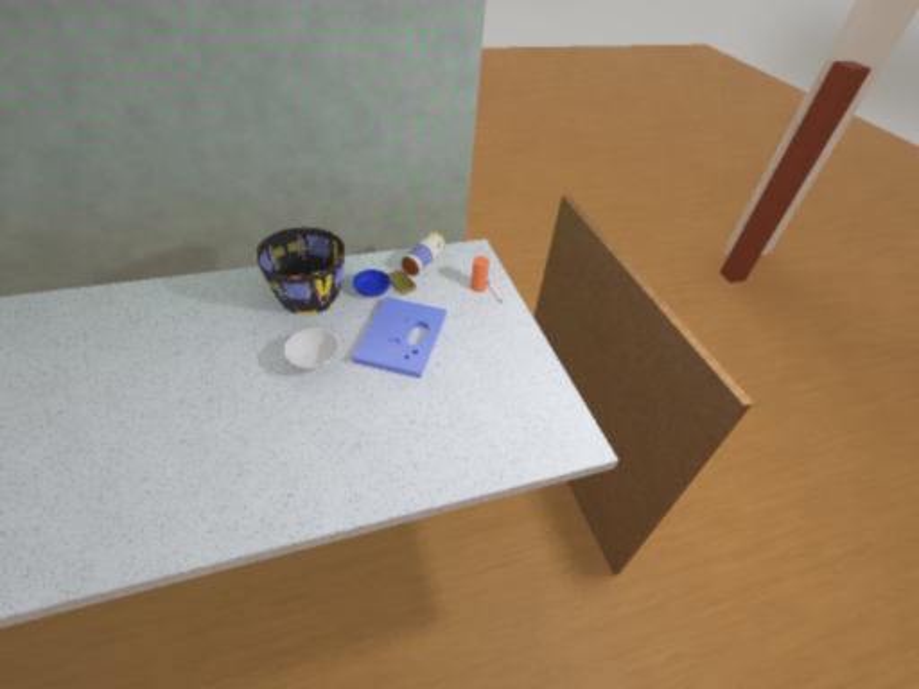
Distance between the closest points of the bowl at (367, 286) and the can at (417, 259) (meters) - 0.050 metres
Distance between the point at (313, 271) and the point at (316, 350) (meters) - 0.247 metres
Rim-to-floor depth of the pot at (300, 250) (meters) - 0.122 metres
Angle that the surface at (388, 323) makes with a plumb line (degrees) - 90 degrees
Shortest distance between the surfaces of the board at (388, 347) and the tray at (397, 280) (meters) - 0.034 metres
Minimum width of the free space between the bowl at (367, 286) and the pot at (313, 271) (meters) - 0.026 metres
